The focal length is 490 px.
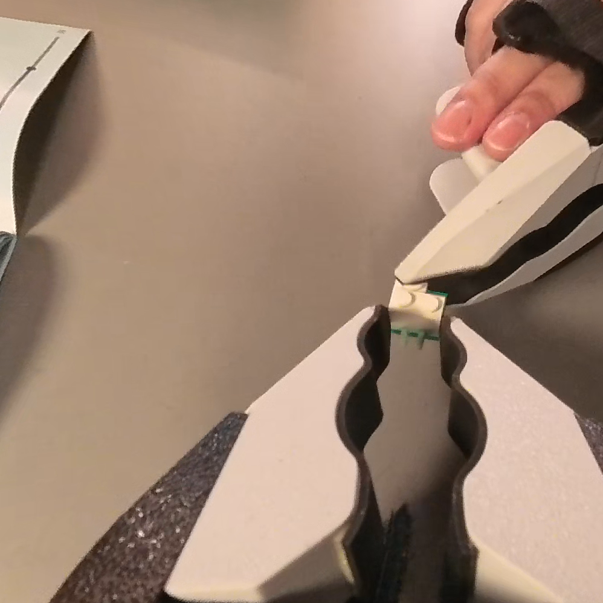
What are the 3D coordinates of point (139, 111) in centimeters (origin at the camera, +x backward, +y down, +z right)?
(-24.2, -7.8, -6.3)

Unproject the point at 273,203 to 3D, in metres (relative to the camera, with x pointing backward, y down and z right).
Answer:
(-0.216, -0.038, -0.008)

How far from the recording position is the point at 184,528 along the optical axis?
7.4 centimetres

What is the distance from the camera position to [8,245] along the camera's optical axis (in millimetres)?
200

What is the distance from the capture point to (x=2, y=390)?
170 mm

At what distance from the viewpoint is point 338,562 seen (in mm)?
65

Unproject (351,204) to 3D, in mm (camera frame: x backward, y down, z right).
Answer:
(-217, -40, 25)

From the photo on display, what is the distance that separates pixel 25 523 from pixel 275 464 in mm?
101

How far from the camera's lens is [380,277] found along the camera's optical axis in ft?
0.64

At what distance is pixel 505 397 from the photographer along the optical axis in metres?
0.09

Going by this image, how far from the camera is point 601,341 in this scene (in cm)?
17.9

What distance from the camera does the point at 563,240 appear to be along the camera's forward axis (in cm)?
16.9

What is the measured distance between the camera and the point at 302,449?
8.6 cm
